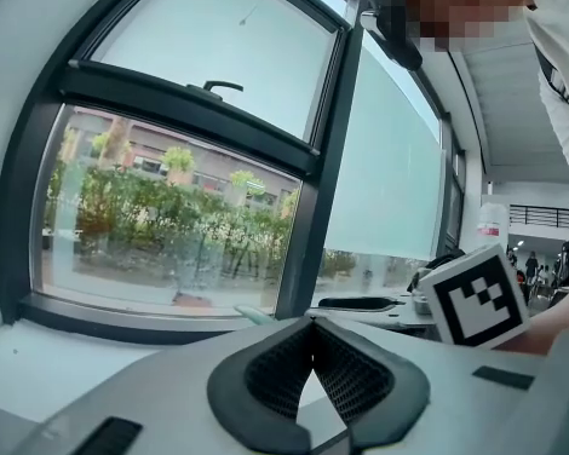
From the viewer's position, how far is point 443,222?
1530 millimetres

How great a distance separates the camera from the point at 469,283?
0.249 feet

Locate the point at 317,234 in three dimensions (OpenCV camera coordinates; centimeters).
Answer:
(11.5, 2.3, 62.7)

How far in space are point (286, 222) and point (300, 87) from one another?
550 millimetres

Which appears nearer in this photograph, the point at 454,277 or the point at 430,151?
the point at 454,277

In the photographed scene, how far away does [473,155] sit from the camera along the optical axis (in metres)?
1.888

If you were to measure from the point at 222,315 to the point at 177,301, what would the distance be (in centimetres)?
16.5

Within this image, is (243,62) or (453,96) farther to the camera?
(453,96)

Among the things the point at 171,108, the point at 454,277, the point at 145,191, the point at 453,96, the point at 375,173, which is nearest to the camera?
the point at 454,277

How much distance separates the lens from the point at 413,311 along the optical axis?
12.6cm

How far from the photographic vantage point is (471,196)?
1.892 meters

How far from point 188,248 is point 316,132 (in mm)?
609

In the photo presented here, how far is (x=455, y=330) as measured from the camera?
0.251 feet

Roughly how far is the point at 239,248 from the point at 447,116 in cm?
278.9

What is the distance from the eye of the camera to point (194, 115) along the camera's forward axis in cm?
44.6

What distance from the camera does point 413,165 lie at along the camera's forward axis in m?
1.178

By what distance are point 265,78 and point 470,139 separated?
3.159 meters

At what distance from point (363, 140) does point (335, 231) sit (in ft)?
1.697

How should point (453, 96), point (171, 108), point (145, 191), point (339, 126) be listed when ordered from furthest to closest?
point (453, 96) > point (339, 126) > point (145, 191) > point (171, 108)

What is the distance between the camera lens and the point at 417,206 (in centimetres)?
126.0

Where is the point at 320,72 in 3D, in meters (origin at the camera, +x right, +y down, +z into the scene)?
(0.139, -0.702, 0.662)

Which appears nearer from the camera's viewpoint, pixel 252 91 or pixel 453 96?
pixel 252 91

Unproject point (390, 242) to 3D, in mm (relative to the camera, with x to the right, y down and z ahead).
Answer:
(705, 104, 1095)
